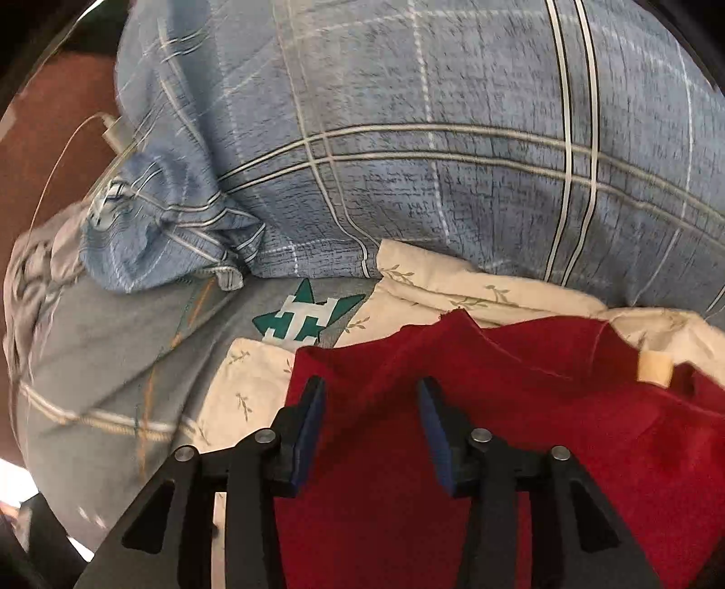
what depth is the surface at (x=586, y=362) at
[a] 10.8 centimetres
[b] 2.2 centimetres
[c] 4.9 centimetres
a
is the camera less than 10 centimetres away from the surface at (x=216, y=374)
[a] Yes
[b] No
b
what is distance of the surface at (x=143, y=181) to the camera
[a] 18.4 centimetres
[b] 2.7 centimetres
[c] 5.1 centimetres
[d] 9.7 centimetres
a
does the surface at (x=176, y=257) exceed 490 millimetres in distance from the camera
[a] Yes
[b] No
b
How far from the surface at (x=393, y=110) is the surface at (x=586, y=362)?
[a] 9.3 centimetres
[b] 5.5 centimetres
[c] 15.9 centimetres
c
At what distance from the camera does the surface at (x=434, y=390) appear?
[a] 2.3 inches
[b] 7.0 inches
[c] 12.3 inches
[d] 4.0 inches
d
